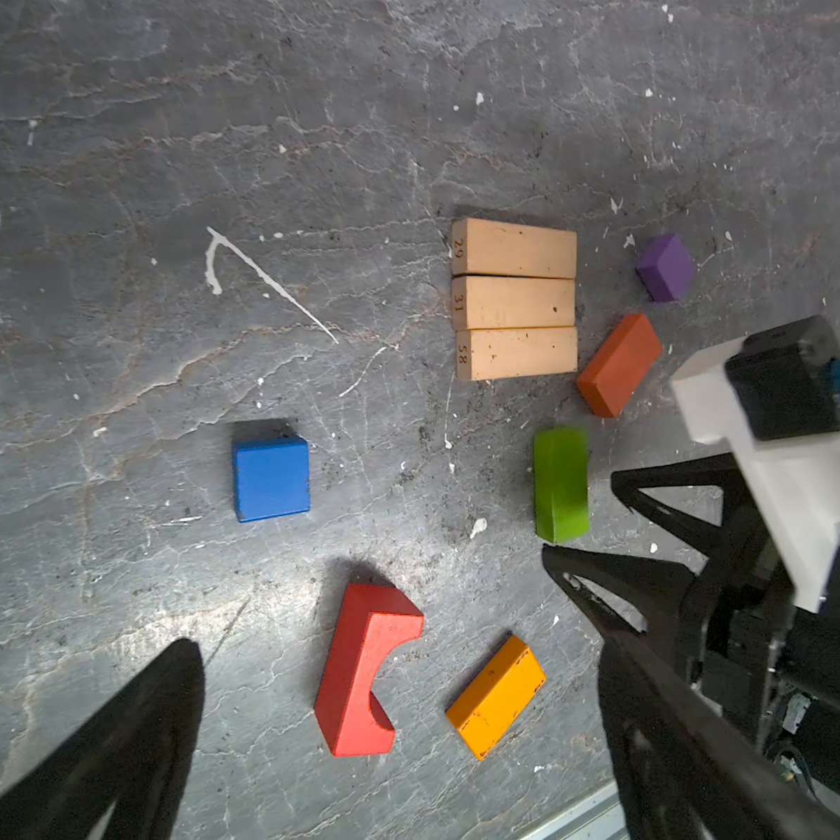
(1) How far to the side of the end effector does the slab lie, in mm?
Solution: 135 mm right
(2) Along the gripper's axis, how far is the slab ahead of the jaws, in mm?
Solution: 205 mm
